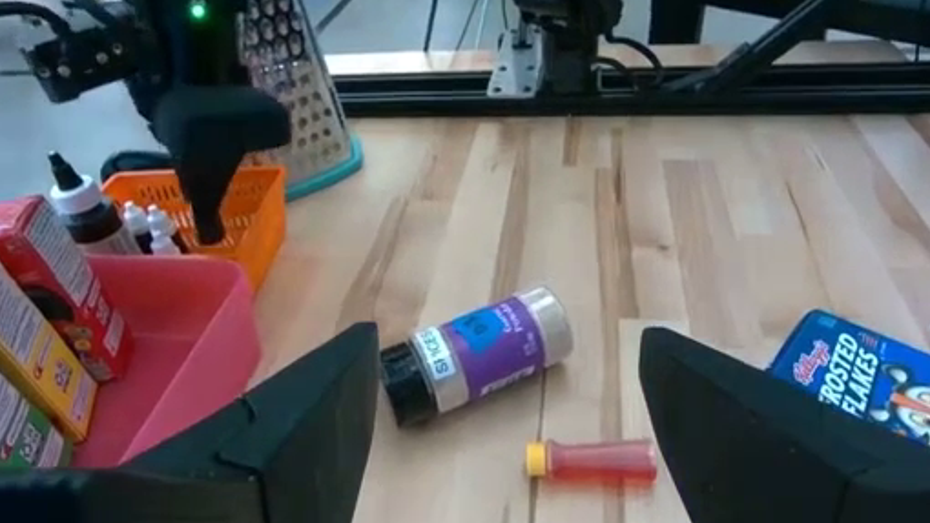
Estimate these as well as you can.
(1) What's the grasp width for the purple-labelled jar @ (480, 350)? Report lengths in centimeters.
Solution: Just about 4.7 cm.
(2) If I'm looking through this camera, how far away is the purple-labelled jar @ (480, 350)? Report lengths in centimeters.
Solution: 32.3 cm from the camera.
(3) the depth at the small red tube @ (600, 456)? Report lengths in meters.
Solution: It's about 0.299 m away.
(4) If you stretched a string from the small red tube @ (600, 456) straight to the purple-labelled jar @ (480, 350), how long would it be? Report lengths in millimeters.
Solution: About 82 mm.
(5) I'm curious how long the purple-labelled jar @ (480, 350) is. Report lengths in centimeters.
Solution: Around 10.8 cm long.
